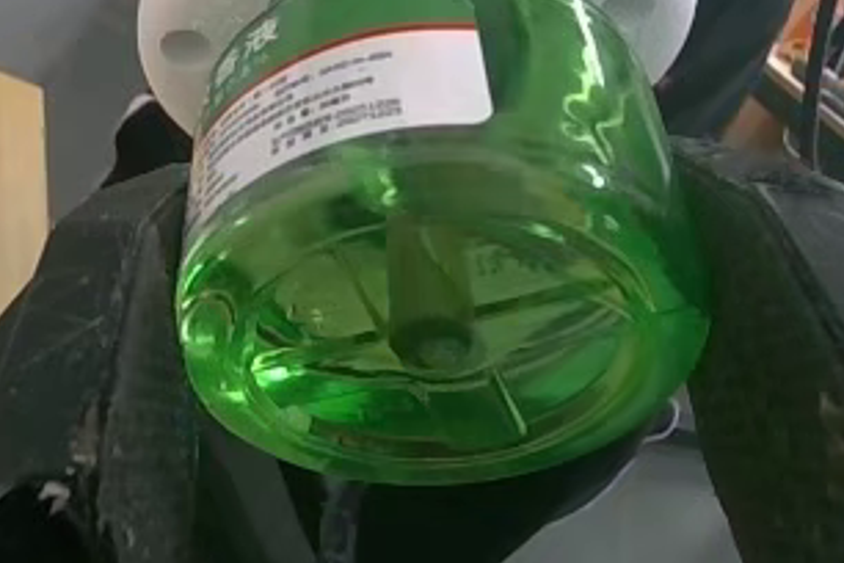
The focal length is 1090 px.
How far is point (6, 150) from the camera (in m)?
0.463
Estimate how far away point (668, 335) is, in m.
0.087
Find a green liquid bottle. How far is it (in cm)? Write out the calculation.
Position in the image: (442, 277)
Edges: (188, 228), (678, 208)
Size in pixels = sqrt((678 - 188)^2 + (228 - 208)^2) = 490 px
True size: about 3.8 cm
Distance from the camera = focal length * true size / size in pixels = 1090 * 3.8 / 490 = 8.5 cm
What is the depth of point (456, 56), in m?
0.085
